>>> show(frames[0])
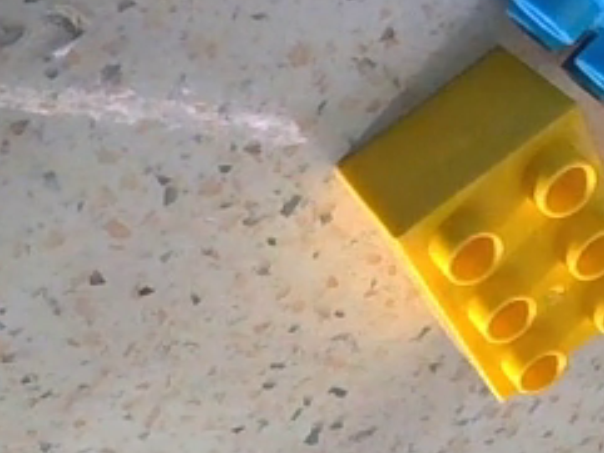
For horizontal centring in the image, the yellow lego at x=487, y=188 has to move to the left.
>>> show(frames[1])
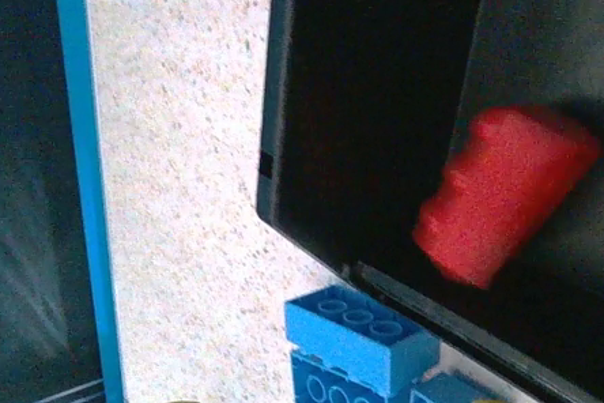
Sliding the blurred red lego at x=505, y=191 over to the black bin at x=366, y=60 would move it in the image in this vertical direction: up.
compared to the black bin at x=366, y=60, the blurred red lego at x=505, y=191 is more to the right in this shot.
